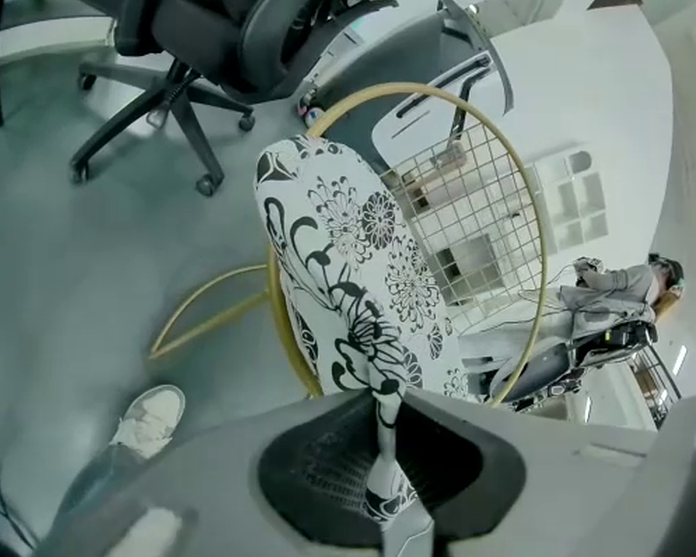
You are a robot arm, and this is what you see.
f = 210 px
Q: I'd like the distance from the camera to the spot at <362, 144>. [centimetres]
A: Approximately 104.1 centimetres.
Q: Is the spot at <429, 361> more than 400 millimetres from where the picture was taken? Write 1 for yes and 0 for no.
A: 0
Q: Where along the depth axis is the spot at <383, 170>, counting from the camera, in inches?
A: Approximately 44.0 inches.
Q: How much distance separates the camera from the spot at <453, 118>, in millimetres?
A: Approximately 836 millimetres.
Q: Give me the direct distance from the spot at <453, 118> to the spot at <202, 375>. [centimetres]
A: Approximately 138.7 centimetres.
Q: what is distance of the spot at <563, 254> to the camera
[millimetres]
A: Approximately 1525 millimetres.
